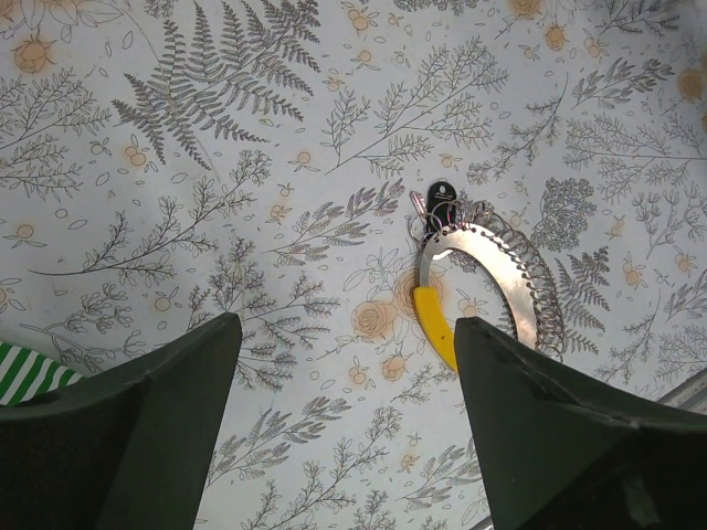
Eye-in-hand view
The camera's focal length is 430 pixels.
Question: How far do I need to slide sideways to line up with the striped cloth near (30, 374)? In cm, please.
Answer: 18.6 cm to the left.

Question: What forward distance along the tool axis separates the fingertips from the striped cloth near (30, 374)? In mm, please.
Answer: 31 mm.

